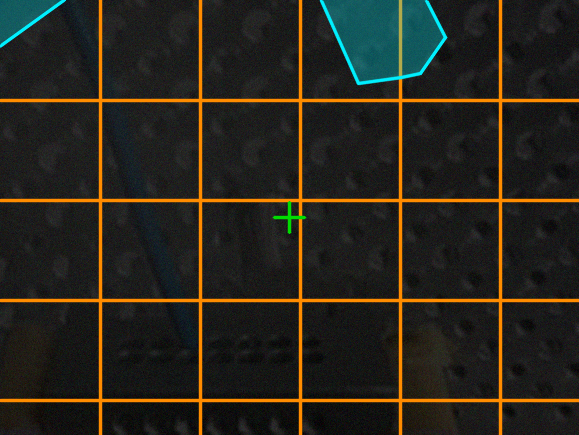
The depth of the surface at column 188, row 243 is 0.319 metres.
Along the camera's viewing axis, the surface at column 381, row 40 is 0.287 metres out.
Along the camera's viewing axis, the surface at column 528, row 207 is 0.328 metres out.
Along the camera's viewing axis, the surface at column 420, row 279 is 0.339 metres out.
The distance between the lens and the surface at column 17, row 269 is 0.316 metres.
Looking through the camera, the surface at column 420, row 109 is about 0.302 metres away.
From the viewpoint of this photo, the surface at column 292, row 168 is 0.307 metres away.
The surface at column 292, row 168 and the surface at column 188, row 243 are 0.043 metres apart.
